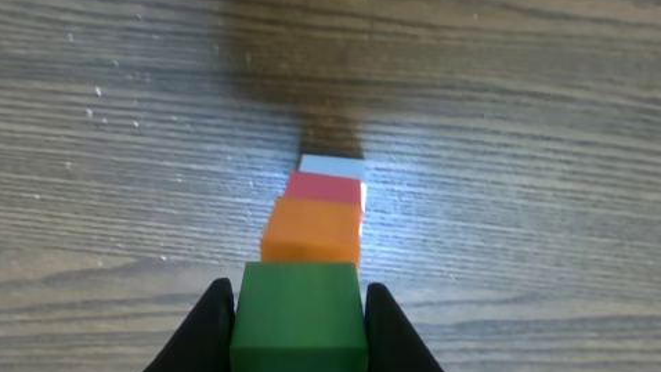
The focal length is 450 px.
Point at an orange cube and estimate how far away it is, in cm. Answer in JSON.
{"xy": [311, 233], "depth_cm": 12.1}
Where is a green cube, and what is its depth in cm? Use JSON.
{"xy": [299, 345], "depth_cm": 7.6}
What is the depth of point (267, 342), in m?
0.078
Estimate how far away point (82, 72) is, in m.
0.185
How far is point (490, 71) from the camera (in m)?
0.171
